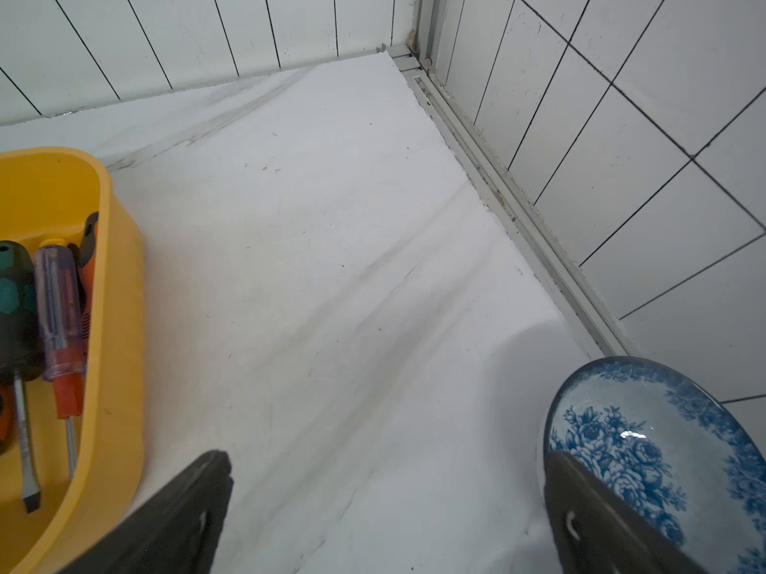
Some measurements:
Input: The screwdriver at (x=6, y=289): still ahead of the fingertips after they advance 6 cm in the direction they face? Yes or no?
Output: yes
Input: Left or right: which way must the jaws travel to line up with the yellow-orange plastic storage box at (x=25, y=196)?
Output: left
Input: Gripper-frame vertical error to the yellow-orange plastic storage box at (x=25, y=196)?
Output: up 3.5 cm
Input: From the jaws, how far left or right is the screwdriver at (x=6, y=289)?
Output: left 24.8 cm
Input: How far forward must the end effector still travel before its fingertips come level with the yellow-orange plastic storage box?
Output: 17.3 cm
